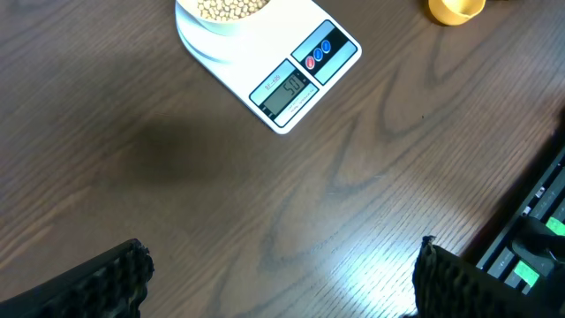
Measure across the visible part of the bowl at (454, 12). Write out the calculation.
Real span: about 5.6 cm
Edges: (432, 12), (479, 12)
Apparent span = 479 - 432 = 47 px
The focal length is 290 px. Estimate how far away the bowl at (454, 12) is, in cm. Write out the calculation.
Depth = focal length * real span / apparent span = 290 * 5.6 / 47 = 34.6 cm
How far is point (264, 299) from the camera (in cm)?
32.0
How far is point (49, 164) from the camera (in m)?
0.342
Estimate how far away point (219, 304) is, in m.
0.318
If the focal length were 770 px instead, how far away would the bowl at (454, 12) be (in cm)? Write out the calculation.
Depth = focal length * real span / apparent span = 770 * 5.6 / 47 = 91.7 cm
